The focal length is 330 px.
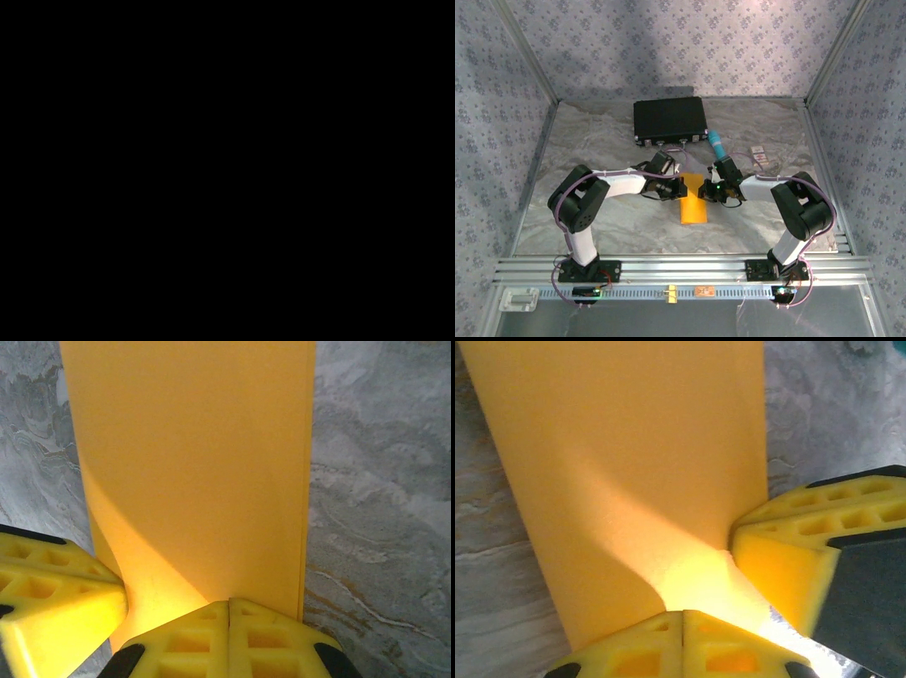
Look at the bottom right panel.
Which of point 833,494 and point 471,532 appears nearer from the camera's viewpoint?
point 471,532

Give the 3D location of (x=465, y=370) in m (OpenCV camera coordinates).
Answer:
(-0.040, -0.026, 0.060)

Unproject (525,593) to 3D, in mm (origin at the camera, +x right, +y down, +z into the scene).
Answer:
(-38, 20, 79)

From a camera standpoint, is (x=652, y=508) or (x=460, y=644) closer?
(x=460, y=644)

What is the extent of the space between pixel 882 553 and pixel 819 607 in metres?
0.025

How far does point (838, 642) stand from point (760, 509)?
0.052 m

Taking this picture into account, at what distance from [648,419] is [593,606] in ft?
0.171

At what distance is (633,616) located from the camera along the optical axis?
10.0cm

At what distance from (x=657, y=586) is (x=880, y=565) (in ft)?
0.211

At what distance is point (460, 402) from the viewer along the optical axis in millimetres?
61

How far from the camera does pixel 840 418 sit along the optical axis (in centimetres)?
16.2

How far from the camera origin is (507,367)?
6.1 cm

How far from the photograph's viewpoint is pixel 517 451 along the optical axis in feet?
0.220

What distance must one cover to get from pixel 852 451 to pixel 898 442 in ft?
0.251

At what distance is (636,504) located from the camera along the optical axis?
0.090 meters

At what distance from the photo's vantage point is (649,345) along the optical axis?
0.081 metres

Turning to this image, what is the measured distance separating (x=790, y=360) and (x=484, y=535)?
118mm

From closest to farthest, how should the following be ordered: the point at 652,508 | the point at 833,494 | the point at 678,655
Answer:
the point at 678,655
the point at 652,508
the point at 833,494

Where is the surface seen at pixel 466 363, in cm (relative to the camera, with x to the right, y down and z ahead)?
(-4.0, -2.7, 6.0)

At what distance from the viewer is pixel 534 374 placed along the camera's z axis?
0.213 ft

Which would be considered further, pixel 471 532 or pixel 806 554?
pixel 806 554

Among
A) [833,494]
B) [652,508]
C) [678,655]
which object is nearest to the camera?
[678,655]

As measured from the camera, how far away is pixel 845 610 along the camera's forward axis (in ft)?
0.326
